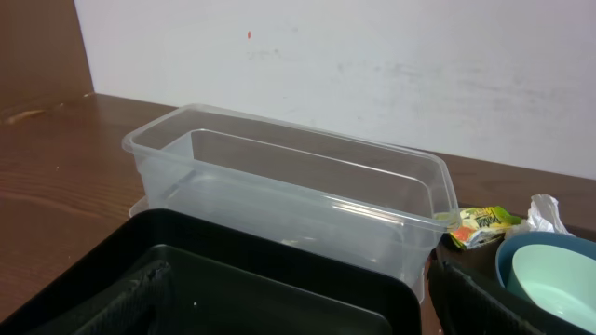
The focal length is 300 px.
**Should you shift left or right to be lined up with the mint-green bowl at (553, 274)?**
Right.

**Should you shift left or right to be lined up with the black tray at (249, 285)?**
Left.

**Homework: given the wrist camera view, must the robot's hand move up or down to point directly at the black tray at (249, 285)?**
Down.

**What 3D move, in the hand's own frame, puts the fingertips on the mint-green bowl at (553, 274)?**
Right: 25.8 cm, down: 15.9 cm and forward: 15.6 cm.

